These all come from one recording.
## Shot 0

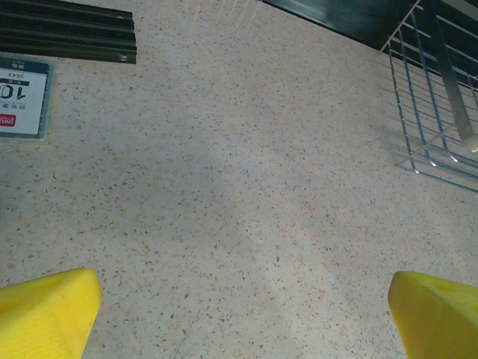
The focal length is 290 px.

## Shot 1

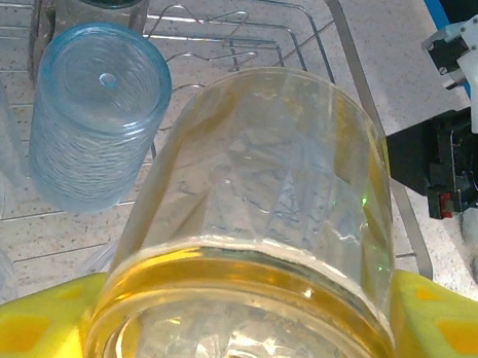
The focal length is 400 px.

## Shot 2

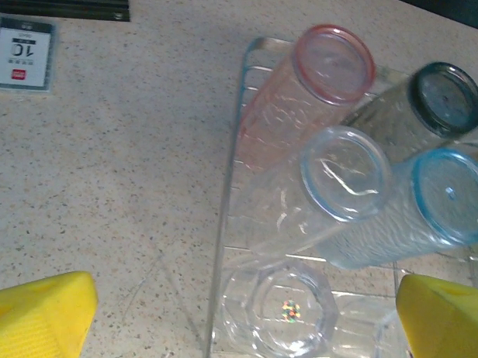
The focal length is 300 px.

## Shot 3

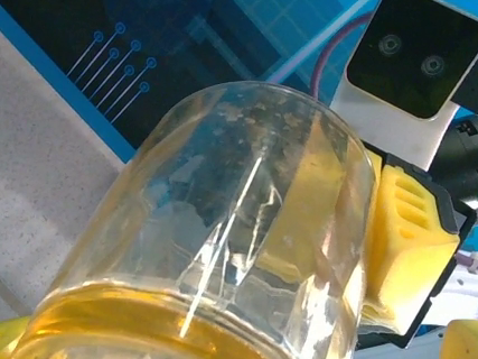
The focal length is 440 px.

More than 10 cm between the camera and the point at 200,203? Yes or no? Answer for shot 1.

no

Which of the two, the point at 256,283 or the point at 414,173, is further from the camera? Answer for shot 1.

point at 414,173

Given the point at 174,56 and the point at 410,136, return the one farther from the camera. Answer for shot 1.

point at 174,56

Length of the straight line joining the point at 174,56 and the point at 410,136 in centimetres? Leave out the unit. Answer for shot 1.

24.6

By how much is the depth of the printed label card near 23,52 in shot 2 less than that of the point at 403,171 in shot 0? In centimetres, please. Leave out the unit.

10.4

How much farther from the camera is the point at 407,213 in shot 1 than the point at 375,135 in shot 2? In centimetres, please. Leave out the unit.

22.5

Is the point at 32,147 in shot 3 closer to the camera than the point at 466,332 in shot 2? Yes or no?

no

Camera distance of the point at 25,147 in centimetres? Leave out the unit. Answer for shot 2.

29.1

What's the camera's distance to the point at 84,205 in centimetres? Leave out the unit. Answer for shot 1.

28.9

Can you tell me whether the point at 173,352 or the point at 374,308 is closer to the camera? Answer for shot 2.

point at 173,352

